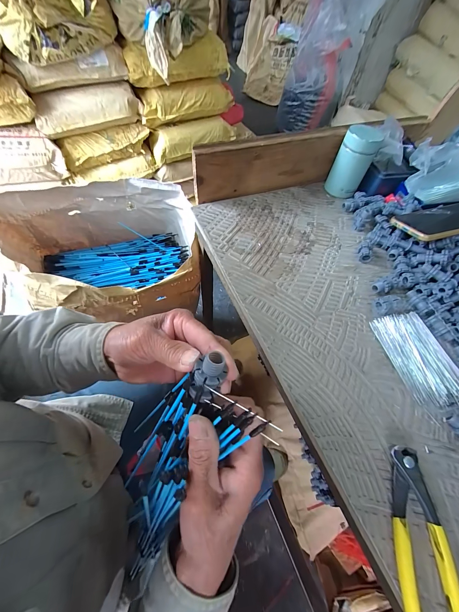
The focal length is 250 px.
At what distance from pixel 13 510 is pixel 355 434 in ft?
0.998

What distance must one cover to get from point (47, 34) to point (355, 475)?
1.352 metres

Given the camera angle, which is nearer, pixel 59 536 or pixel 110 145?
pixel 59 536

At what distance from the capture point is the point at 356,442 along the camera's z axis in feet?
0.904

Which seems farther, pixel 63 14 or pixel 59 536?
pixel 63 14

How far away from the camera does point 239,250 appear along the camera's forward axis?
418 mm

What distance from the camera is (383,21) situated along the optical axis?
1.557 meters

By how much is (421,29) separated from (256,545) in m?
2.798

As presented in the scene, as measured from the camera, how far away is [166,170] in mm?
1284

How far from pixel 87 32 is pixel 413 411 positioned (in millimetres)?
1331

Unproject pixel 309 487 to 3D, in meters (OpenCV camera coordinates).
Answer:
(0.231, 0.524, 0.725)

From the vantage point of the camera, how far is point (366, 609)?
59.3 cm

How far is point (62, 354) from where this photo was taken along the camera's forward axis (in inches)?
9.68

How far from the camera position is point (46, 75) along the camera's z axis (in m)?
0.875

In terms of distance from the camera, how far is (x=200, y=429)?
17.7 cm

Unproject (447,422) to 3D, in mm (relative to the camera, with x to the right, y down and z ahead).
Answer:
(253, 136, 292)

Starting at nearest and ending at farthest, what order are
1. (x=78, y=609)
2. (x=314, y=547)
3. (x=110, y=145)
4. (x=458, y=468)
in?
(x=78, y=609), (x=458, y=468), (x=314, y=547), (x=110, y=145)

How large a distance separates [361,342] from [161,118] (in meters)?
1.250

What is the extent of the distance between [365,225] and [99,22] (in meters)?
1.075

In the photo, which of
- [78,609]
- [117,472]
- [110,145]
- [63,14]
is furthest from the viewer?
[110,145]

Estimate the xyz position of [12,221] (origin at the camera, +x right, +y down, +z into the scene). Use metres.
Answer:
(-0.470, -0.184, 0.543)

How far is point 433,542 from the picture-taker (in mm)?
229

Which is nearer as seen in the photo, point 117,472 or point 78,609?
point 78,609
